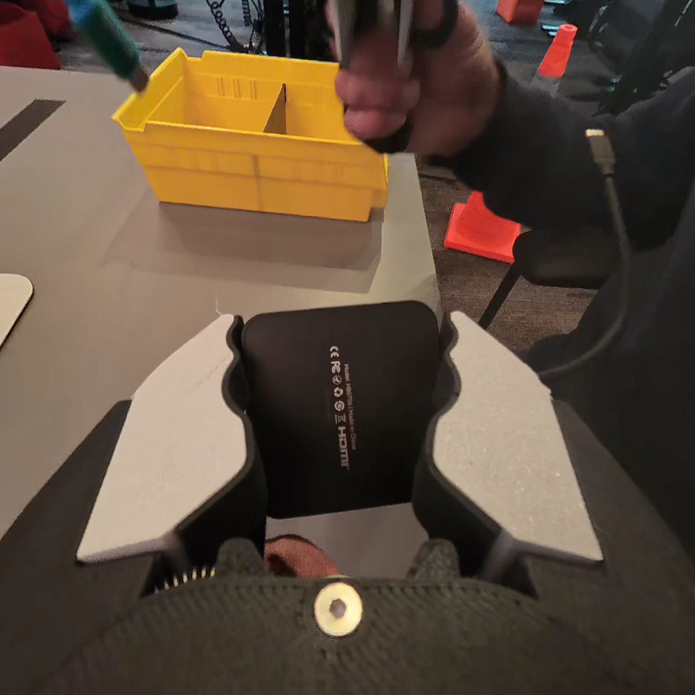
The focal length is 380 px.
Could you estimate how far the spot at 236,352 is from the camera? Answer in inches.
I'd estimate 4in.
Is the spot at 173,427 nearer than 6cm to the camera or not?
no
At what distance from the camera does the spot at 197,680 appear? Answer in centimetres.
About 4cm.
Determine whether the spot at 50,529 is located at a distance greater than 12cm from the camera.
no
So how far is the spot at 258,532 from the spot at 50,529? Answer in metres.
Roughly 0.14m in a straight line.
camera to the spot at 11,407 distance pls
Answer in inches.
12in, roughly.
